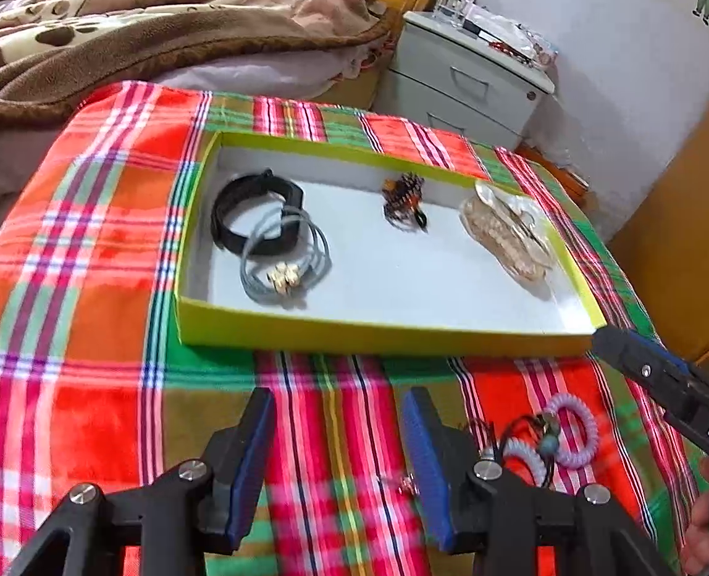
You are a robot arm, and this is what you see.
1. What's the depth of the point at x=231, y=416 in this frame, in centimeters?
14.9 centimeters
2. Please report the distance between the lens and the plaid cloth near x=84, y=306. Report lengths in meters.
0.155 meters
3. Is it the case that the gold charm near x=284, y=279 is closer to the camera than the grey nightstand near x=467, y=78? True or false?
true
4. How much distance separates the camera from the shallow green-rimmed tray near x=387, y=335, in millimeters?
174 millimeters
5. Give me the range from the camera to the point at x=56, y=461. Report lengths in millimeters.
107 millimeters
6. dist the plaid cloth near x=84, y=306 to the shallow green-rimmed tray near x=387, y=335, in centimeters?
15.1 centimeters
